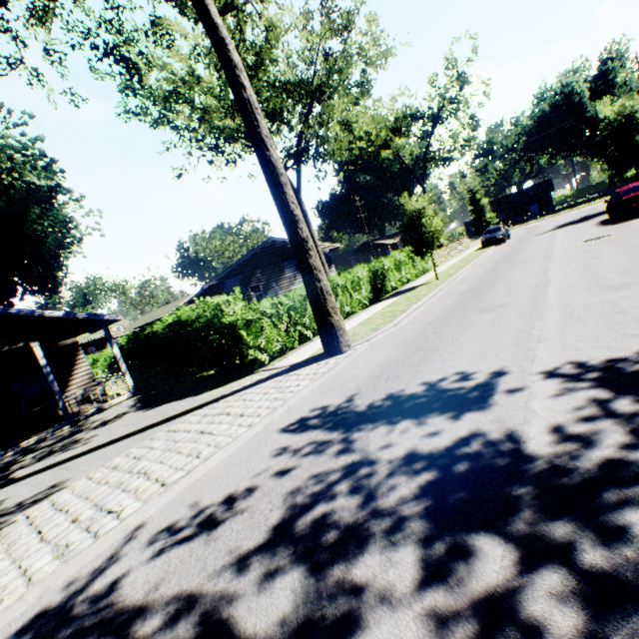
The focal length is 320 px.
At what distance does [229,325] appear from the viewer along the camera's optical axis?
36.0 feet

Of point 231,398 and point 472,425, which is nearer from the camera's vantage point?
point 472,425

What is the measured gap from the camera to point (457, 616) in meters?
2.13

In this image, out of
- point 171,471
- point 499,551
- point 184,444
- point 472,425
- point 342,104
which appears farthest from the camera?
point 342,104

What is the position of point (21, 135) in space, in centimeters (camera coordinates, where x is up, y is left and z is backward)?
(946, 1530, -1641)

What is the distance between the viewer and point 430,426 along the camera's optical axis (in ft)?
14.3

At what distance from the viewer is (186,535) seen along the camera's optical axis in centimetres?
385

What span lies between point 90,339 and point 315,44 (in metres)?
43.3

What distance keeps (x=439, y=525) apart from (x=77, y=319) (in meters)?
15.8

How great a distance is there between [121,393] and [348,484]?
14222 millimetres

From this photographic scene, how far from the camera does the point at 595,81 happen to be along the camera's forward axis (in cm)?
5375

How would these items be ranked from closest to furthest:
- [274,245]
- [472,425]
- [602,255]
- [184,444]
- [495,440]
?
[495,440] → [472,425] → [184,444] → [602,255] → [274,245]

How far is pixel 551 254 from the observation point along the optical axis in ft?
48.0

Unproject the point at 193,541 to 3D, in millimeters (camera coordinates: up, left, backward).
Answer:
(-2575, 1464, -3703)

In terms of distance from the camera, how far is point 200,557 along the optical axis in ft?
11.2

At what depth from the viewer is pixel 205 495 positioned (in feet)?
15.0

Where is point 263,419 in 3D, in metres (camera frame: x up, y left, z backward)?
(-2.07, 1.17, -6.60)

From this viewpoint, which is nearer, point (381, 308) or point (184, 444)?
point (184, 444)

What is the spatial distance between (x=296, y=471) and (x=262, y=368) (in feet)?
23.8

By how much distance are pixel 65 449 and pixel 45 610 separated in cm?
787

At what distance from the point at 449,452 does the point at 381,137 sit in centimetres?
3844

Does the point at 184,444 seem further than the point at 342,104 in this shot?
No

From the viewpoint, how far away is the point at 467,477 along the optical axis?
10.7 ft
